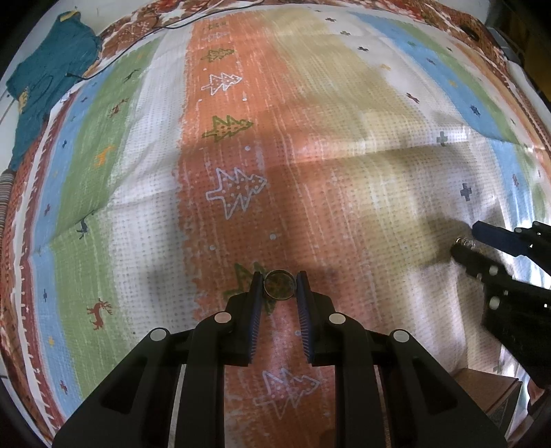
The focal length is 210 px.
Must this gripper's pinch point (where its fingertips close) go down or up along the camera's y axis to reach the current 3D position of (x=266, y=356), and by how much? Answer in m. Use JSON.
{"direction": "down", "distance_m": 0.041}

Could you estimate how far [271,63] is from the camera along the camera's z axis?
18.1 centimetres

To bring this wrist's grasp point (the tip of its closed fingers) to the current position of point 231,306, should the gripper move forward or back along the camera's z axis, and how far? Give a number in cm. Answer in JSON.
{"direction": "back", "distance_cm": 4.5}

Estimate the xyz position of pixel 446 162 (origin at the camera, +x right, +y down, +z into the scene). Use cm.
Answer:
(14.9, -5.8, 13.9)

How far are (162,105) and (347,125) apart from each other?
185 mm

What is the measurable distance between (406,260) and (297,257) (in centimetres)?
7.6

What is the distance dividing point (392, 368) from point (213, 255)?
0.11m

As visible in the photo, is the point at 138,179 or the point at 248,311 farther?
the point at 138,179

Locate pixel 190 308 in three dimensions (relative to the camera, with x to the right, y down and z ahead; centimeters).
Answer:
(-5.5, 5.0, 11.6)

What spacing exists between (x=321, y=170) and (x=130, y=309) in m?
0.17

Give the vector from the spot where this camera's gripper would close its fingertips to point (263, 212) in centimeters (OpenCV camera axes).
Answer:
(-1.0, -4.4, 0.5)

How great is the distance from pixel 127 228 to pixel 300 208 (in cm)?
12.8

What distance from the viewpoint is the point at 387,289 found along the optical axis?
120mm

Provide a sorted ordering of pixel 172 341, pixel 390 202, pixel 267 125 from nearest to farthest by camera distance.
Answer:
pixel 172 341, pixel 390 202, pixel 267 125

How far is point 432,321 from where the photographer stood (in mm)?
111

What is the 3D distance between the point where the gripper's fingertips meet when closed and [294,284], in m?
0.01

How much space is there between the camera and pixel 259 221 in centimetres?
13.4

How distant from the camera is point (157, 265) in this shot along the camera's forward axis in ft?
0.41

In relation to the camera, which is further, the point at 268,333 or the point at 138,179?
the point at 138,179

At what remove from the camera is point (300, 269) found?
12.6 centimetres

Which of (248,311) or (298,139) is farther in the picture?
(298,139)

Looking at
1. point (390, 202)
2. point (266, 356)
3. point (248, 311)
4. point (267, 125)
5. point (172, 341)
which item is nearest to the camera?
point (172, 341)

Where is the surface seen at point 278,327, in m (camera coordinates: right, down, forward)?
(-0.001, 0.059, 0.115)

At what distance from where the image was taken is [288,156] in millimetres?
145

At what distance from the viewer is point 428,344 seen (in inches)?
4.22

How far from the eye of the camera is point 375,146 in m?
0.15

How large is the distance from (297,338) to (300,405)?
50 mm
